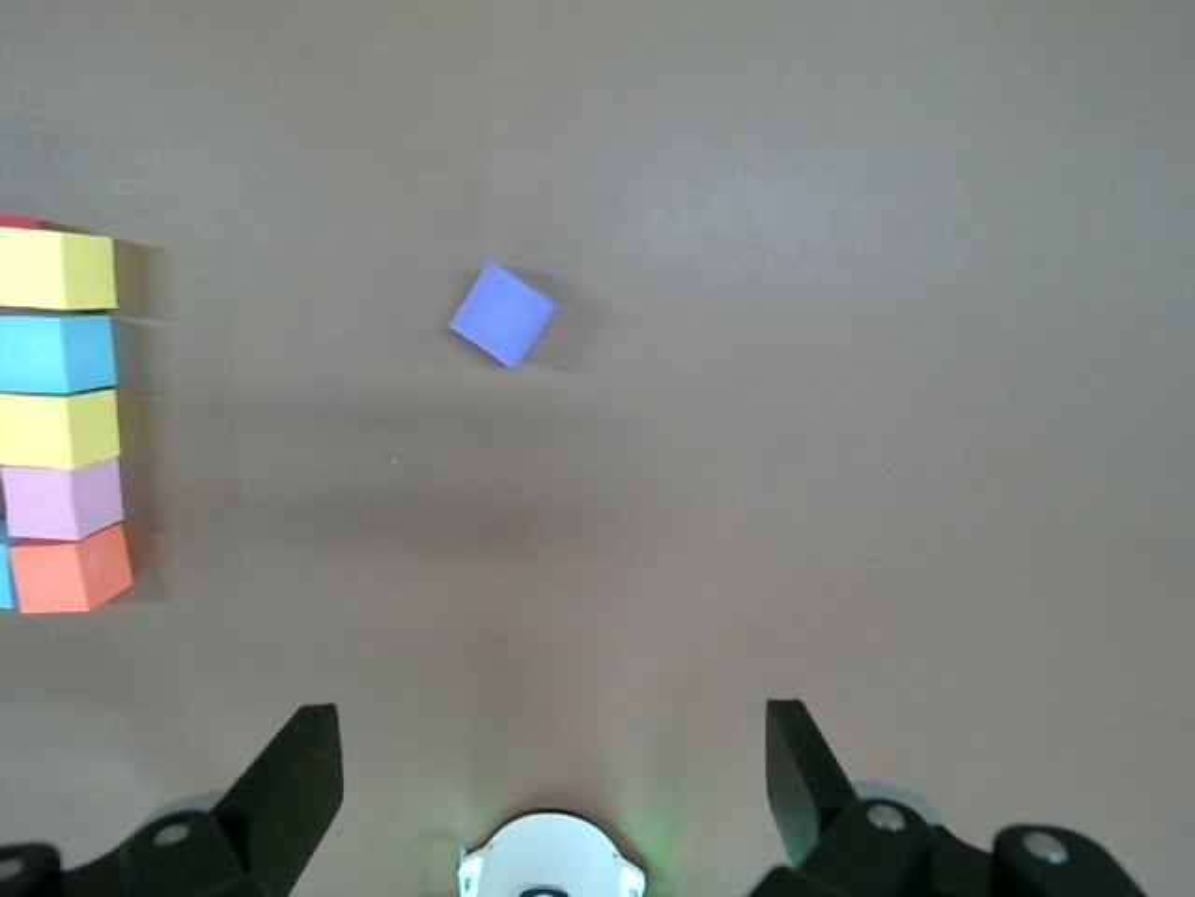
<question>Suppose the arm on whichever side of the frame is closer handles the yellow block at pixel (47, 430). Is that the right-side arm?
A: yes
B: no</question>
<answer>B</answer>
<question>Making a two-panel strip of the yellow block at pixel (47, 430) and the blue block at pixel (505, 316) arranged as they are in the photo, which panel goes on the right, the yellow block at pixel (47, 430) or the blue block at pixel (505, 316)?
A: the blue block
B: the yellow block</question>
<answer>A</answer>
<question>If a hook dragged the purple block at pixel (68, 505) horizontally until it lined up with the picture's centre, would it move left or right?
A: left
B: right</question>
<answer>B</answer>
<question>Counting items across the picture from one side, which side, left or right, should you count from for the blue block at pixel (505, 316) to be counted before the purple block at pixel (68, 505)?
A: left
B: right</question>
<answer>B</answer>
